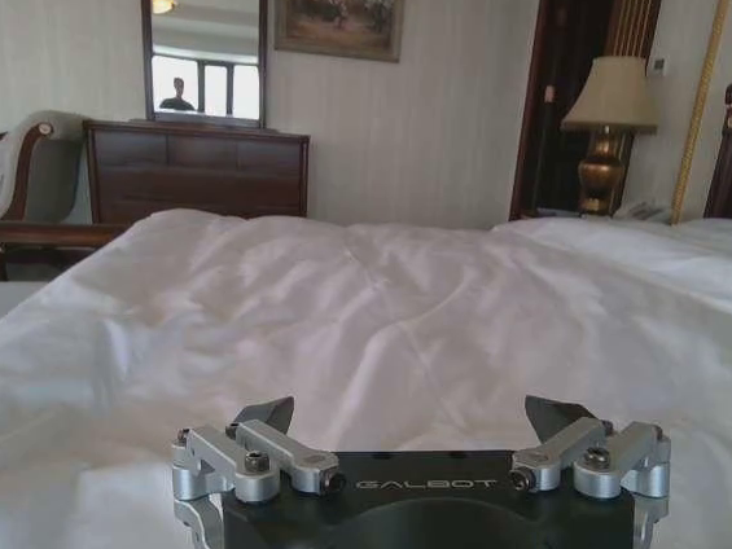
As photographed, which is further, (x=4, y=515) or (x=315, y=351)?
(x=315, y=351)

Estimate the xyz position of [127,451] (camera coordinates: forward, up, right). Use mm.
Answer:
(400, -139, -187)

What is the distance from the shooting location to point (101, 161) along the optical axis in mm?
2727

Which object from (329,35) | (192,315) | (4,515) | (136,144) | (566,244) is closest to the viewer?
(4,515)

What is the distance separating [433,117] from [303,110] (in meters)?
0.889

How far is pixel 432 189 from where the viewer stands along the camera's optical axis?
3.672 m

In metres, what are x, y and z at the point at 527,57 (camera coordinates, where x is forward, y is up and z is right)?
(3.573, 1.521, 1.137)

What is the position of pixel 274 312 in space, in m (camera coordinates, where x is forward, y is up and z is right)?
(0.699, -0.052, -0.124)

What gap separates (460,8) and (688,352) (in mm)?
3309

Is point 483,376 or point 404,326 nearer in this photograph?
point 483,376

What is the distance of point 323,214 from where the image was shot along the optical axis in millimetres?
3552

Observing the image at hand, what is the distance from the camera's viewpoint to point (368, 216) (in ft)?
11.879

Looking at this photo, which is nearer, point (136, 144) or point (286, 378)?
point (286, 378)

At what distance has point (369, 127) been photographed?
3.470 meters

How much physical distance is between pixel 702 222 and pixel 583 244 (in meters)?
0.780

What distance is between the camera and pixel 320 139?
3.419 metres

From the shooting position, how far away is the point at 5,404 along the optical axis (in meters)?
0.394

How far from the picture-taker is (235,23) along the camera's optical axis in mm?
3103

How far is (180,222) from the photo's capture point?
127.0 centimetres

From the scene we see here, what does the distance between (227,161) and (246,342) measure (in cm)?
244.7

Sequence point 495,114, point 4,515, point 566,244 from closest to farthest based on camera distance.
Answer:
point 4,515 → point 566,244 → point 495,114

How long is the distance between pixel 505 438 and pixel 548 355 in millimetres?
221

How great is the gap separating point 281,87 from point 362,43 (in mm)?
590
